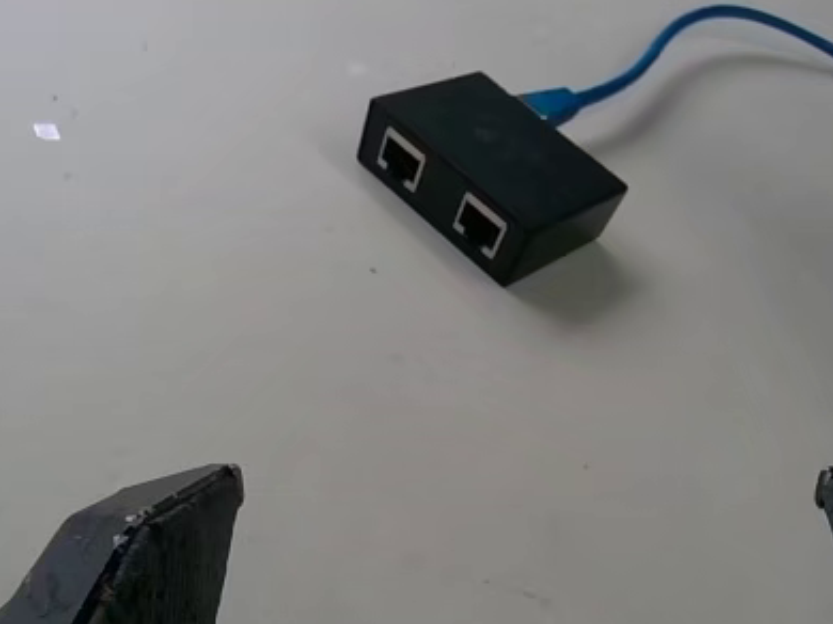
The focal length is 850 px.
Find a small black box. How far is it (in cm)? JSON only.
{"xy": [470, 159], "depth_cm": 20.5}
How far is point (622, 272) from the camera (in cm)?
23.8
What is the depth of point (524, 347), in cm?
20.6
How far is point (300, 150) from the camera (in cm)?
22.4
